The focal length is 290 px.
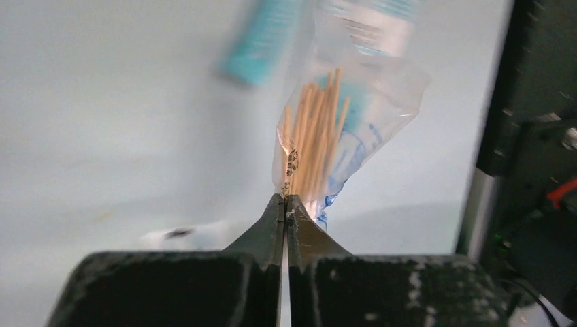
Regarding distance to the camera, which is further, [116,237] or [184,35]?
[116,237]

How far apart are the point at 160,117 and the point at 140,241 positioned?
0.102m

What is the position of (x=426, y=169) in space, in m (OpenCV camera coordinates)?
(0.102, 0.004, 0.219)

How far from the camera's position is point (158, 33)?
0.161 meters

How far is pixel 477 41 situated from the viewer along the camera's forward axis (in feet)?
0.593

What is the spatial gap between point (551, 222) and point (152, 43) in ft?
0.980

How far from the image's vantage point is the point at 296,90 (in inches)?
7.11

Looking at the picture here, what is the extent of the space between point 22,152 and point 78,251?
0.269 ft

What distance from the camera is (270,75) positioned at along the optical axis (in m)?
0.177

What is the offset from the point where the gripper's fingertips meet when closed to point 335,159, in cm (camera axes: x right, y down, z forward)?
(2.5, -2.2, 0.1)

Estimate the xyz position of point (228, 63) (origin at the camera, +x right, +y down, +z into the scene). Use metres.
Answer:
(-0.037, -0.059, 0.172)

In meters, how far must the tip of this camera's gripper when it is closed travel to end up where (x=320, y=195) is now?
0.017

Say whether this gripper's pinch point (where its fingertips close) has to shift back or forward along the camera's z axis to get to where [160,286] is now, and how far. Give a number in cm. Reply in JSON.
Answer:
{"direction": "back", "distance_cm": 11.8}

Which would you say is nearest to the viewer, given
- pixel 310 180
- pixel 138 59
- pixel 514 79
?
pixel 310 180

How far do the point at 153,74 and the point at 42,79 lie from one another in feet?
0.203

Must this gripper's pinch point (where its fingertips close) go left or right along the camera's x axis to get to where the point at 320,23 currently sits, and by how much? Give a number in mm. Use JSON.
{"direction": "right", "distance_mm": 19}

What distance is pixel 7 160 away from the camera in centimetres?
18.4

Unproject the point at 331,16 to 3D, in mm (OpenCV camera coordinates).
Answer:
(23, -83, 164)

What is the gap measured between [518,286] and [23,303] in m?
0.445

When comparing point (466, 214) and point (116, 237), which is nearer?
point (116, 237)

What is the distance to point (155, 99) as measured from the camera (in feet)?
0.580

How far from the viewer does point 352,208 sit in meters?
0.228

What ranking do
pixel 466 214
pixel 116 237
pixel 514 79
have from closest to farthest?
pixel 514 79
pixel 116 237
pixel 466 214

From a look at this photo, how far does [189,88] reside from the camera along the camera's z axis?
0.579 ft

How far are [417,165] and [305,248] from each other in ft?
0.543

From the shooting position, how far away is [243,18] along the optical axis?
0.162m

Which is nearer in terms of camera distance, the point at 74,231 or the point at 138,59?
the point at 138,59
